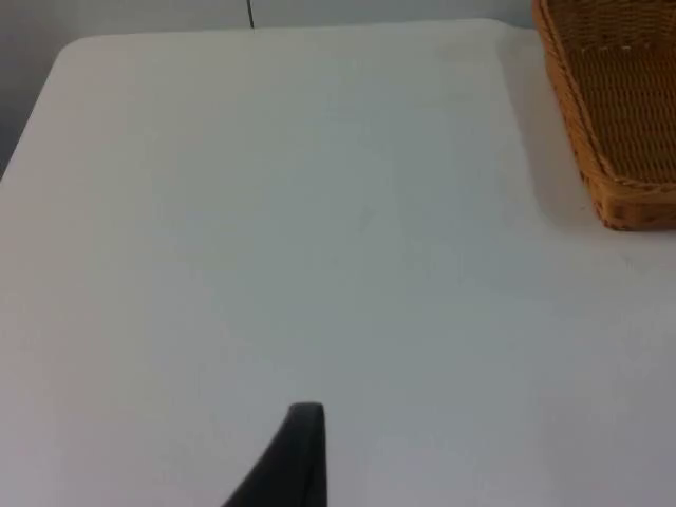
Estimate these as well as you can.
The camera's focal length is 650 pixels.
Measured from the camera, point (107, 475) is 16.2 in away.
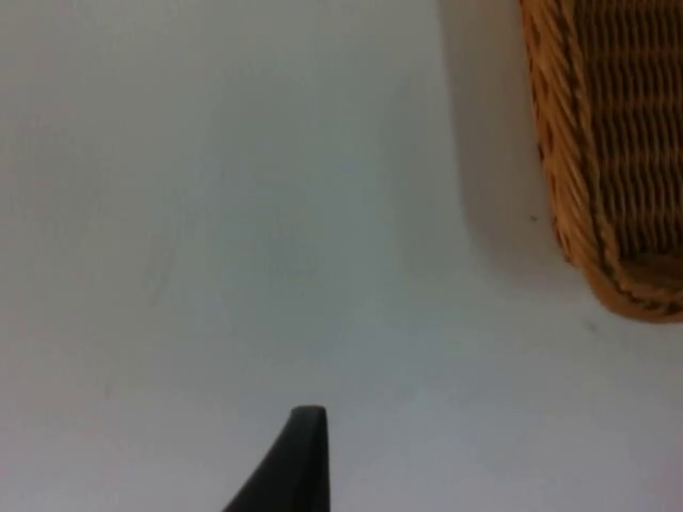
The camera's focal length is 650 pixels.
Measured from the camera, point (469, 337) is 12.5 in away.
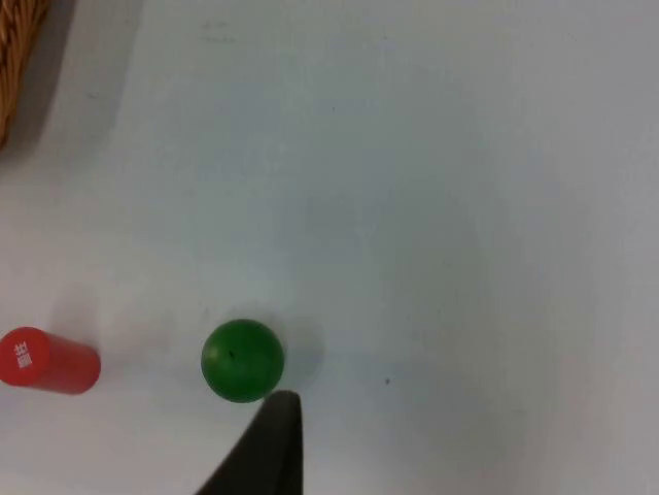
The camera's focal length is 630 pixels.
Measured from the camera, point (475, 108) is 15.8 in away.
